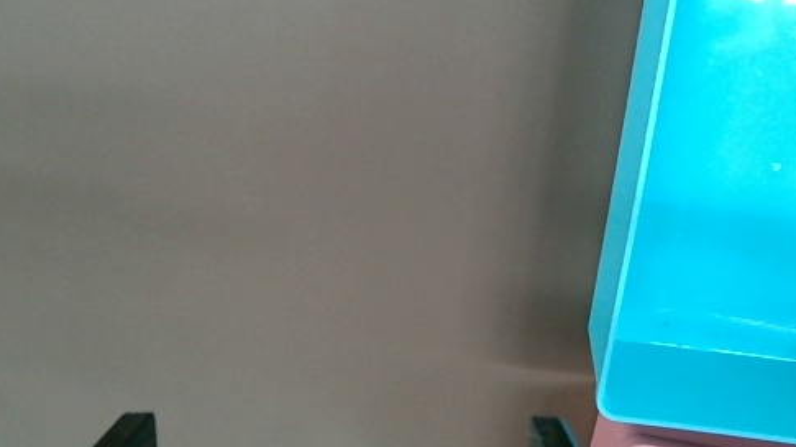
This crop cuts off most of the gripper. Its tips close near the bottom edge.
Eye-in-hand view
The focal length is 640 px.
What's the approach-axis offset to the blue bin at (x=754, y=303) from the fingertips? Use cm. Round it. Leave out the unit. 31
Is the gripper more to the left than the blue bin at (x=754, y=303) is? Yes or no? yes
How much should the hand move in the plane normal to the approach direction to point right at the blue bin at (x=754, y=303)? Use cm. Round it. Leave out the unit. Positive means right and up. [29, -6]
